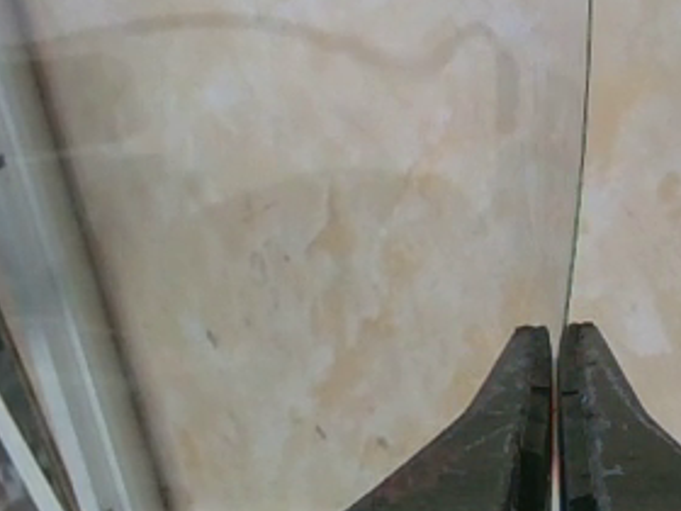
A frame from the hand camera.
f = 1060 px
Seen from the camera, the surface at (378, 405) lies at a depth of 293 millimetres.
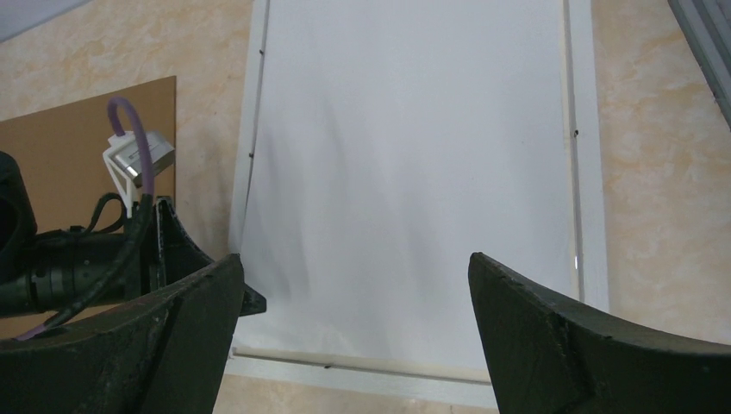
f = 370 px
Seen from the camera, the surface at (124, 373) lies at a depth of 73 millimetres.
